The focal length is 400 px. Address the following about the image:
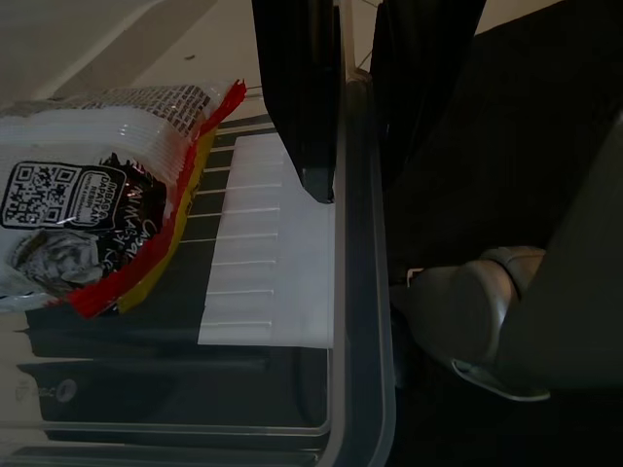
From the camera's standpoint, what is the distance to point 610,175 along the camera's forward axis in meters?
0.133

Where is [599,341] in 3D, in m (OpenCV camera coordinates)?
(0.125, 0.050, 0.170)

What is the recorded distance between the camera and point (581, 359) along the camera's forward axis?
19.1cm

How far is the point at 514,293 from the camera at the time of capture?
0.240 meters

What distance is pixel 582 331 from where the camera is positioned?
7.14 inches

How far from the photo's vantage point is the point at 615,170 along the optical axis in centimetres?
12.8

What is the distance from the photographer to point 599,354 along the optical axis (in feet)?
0.574

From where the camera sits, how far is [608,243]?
0.145 m

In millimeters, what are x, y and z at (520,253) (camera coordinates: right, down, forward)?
(133, 17, 251)

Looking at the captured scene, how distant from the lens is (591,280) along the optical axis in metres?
0.163

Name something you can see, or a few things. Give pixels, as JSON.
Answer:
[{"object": "clear plastic bin", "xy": [365, 320]}]
